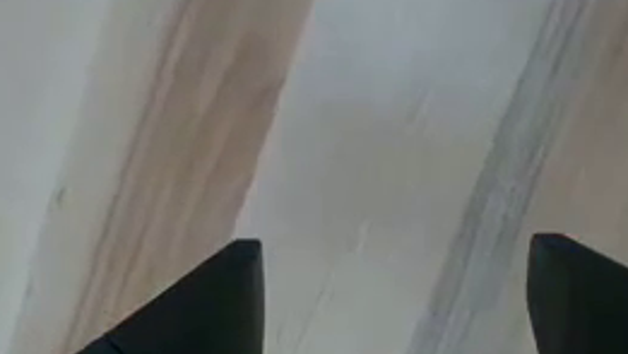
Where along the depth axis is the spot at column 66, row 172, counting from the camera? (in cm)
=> Depth: 18 centimetres.
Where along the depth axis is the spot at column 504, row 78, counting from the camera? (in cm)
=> Depth: 14 centimetres.
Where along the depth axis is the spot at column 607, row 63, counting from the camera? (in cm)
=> Depth: 14 centimetres.
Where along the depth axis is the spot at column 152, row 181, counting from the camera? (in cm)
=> Depth: 17 centimetres.
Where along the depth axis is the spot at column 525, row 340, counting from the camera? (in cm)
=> Depth: 15 centimetres.
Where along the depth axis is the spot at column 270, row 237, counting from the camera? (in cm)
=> Depth: 16 centimetres.
